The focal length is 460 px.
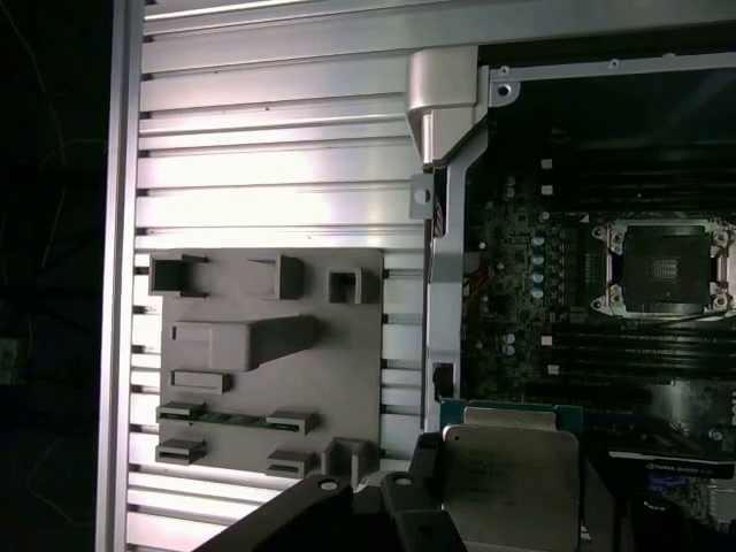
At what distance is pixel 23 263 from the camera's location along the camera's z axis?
1.395 m

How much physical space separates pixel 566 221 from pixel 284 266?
0.227 m

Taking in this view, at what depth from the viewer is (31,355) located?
4.493ft

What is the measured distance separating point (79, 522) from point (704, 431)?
62.06 inches

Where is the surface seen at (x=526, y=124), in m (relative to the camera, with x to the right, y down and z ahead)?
(0.105, -0.105, 0.297)

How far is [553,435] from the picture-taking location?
4.75 inches

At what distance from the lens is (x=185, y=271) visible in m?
0.435

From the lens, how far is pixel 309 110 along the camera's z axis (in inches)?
16.34

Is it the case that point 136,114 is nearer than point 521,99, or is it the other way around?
point 521,99

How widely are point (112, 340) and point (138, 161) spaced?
0.600ft

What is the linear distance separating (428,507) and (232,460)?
379mm

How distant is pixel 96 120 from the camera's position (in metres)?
1.343

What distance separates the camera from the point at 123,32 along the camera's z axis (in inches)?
18.25

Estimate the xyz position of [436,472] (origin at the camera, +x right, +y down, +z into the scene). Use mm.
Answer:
(18, 47, 113)

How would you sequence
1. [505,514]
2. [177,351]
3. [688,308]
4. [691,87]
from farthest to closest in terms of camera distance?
1. [177,351]
2. [688,308]
3. [691,87]
4. [505,514]

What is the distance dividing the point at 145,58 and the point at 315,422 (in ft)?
1.309

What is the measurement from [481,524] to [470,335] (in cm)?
24.9

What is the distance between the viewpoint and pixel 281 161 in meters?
0.421

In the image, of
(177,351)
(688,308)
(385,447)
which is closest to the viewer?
(688,308)

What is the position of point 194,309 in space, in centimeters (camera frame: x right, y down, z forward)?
(-16.2, 2.4, 43.1)

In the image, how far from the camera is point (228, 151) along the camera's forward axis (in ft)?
1.425

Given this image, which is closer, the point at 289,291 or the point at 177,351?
the point at 289,291

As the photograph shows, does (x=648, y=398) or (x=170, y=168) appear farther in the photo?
(x=170, y=168)
